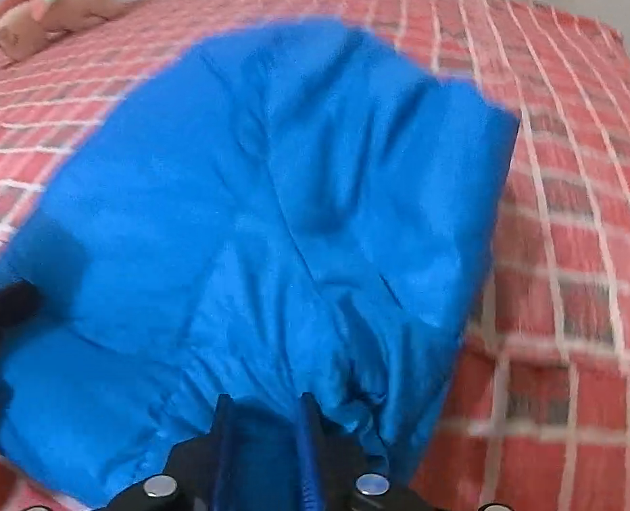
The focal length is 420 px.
Where in the image can you see the jacket? (Use "absent" if it's out of view.)
=> [268, 220]
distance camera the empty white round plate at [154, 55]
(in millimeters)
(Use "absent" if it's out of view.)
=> absent
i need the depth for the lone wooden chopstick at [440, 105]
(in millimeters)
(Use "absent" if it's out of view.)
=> absent
Given point [305, 377] and point [276, 175], return the one farther from the camera.
=> point [276, 175]
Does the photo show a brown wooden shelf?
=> no
